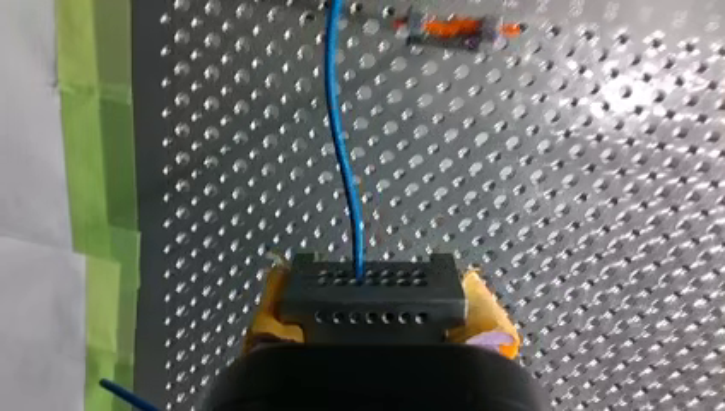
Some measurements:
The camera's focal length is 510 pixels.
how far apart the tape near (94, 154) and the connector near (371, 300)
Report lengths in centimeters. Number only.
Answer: 32
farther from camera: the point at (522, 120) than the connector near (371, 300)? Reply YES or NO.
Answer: YES
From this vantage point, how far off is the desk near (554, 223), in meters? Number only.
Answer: 0.35
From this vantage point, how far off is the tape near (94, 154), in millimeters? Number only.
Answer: 359
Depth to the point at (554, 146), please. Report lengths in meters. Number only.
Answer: 0.33
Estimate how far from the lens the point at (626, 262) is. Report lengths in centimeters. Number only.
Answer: 35
